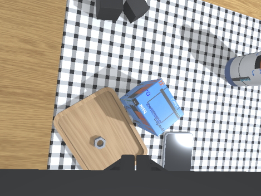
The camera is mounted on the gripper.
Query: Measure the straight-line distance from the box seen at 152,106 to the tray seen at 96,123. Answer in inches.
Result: ~4.6 inches
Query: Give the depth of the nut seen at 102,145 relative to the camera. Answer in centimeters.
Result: ~32.9 centimeters
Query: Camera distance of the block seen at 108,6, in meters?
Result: ~0.288 meters
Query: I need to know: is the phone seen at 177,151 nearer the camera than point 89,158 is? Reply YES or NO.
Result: NO
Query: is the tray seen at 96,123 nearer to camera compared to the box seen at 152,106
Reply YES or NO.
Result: NO
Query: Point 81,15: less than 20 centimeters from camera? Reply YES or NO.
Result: NO
